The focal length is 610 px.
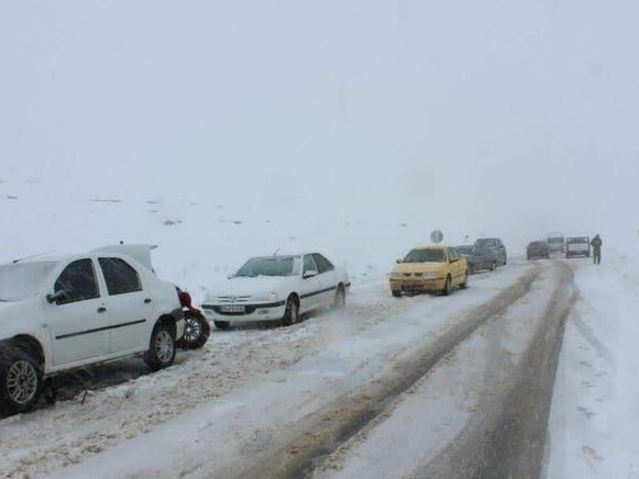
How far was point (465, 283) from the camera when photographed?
62.2ft

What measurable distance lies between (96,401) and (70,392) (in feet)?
2.40

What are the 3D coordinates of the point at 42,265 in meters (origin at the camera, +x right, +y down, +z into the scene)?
(-3.22, 0.30, 7.10)

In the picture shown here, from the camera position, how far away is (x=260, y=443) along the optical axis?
503 cm

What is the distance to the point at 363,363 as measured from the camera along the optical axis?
26.2 feet

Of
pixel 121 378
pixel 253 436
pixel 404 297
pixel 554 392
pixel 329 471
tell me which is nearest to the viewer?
pixel 329 471

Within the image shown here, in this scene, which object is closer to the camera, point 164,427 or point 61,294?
point 164,427

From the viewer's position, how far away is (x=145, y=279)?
825 cm

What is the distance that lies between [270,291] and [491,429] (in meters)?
6.71

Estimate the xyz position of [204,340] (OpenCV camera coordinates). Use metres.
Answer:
(-1.83, 1.59, 9.65)

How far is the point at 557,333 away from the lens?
9759mm

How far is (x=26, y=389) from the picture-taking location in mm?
6143

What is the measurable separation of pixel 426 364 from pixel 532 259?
33768 mm

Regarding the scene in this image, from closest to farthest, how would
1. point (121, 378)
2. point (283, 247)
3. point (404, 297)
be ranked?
1. point (121, 378)
2. point (404, 297)
3. point (283, 247)

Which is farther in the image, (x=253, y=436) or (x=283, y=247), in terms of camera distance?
(x=283, y=247)

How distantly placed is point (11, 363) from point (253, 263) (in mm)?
7685

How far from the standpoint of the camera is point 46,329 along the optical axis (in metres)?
6.41

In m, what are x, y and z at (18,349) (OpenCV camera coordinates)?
(-2.99, 1.10, 6.07)

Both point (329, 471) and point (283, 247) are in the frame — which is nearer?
point (329, 471)

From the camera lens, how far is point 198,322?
31.7 ft

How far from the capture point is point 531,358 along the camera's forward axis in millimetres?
7949

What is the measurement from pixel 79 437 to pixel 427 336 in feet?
19.5

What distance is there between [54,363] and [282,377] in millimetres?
2546
